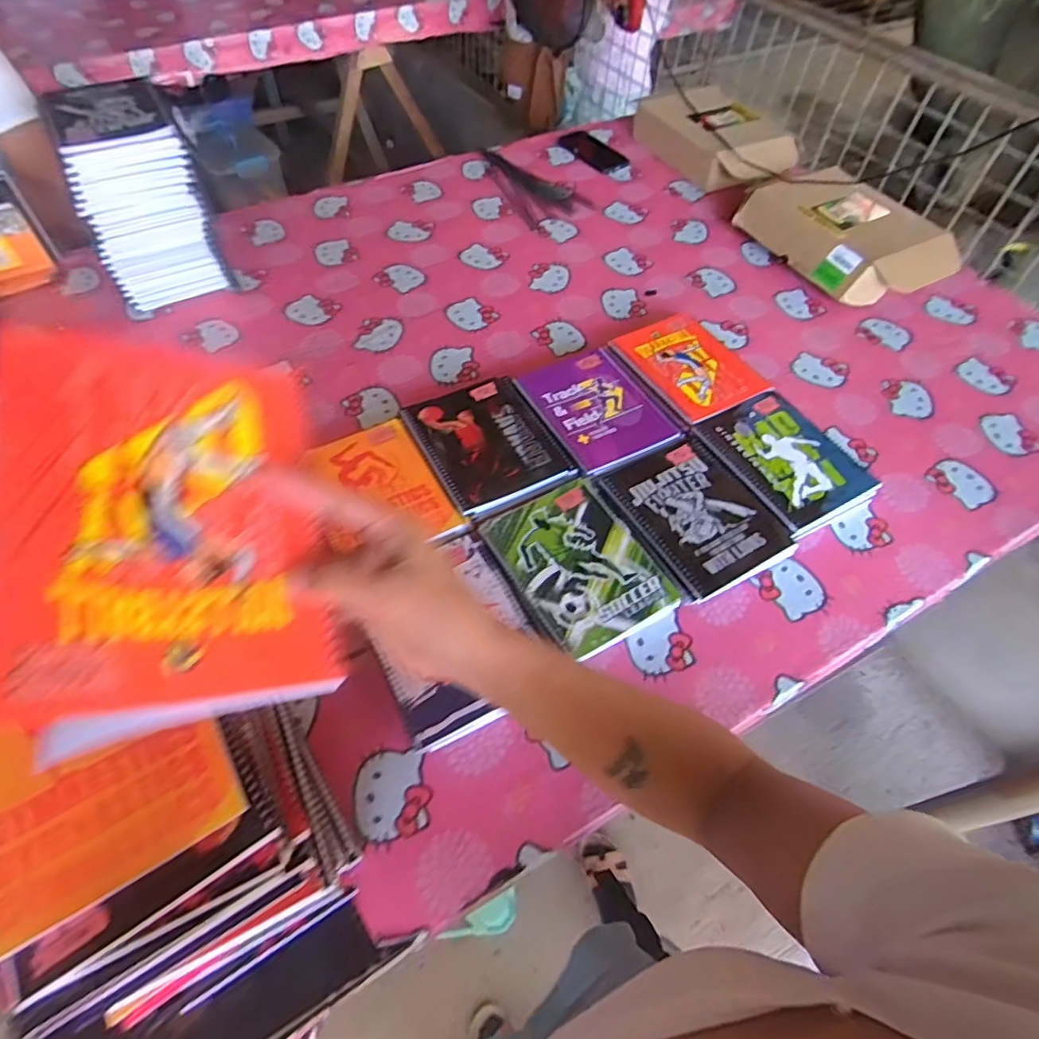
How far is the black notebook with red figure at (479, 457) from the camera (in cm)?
80.7
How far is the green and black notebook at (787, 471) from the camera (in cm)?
82.2
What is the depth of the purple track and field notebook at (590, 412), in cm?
85.2
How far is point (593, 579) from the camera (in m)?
0.70
